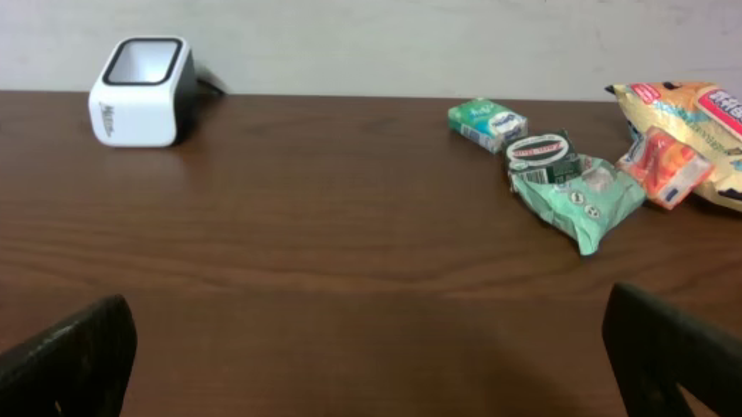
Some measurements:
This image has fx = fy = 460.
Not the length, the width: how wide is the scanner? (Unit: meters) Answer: Approximately 0.106 metres.
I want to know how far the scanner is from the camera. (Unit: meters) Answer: Approximately 0.457 metres.
